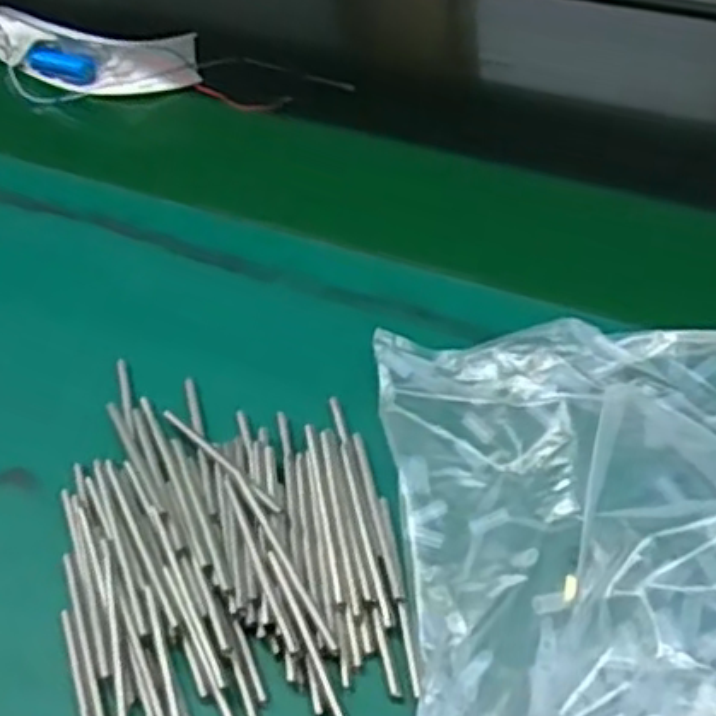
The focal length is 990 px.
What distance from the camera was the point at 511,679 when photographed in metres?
0.434

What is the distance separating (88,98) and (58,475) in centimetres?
41.2

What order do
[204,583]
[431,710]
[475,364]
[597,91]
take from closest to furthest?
[431,710], [204,583], [475,364], [597,91]

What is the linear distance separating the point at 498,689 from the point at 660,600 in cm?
8.9

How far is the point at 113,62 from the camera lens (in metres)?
0.808

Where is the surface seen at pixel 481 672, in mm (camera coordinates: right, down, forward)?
(53, 135, 431)

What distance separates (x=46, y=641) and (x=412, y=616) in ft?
0.562

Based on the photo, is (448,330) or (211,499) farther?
(448,330)

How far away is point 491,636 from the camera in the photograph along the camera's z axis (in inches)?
17.48

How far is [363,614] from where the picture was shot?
18.37 inches

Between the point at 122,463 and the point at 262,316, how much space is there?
12.9cm

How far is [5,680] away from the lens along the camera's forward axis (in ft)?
1.548

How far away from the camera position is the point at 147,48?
0.787m

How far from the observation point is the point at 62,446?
55.6 centimetres

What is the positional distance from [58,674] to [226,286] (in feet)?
0.858

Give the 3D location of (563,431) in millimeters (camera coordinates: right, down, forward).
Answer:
(105, 37, 502)

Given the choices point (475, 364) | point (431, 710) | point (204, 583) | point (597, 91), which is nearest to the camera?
point (431, 710)

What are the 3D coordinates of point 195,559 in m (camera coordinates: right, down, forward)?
(-0.077, 0.096, 0.487)

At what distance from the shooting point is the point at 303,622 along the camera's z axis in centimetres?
46.2

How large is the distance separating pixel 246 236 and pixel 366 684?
0.331m

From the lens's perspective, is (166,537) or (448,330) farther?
(448,330)

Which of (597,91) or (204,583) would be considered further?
(597,91)

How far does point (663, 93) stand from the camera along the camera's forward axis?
190.7cm
